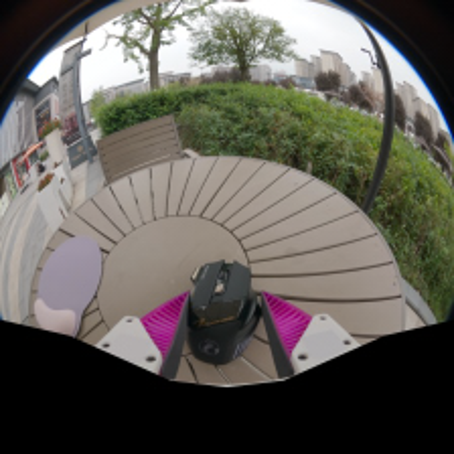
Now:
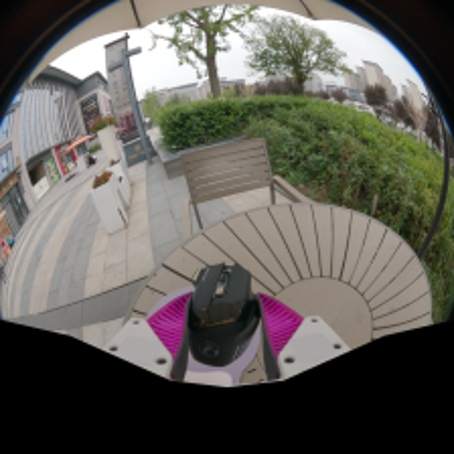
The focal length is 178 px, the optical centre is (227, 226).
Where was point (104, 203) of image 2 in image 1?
[48, 205]
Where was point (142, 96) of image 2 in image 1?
[90, 96]
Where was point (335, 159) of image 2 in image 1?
[264, 134]
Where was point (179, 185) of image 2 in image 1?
hidden
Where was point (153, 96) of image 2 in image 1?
[99, 95]
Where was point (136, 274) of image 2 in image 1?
[76, 269]
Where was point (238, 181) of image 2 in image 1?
[148, 158]
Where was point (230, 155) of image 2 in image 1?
[140, 134]
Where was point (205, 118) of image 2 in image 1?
[140, 110]
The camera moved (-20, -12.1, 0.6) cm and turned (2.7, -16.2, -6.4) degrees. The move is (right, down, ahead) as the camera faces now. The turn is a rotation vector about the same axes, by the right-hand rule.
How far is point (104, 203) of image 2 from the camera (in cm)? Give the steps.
Same point in image 1: (48, 205)
Lens distortion: too large to triangulate
Depth by eye: about 177.3 cm
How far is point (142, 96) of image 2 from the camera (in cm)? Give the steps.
Same point in image 1: (90, 96)
Lens distortion: too large to triangulate
Depth by eye: about 362.9 cm
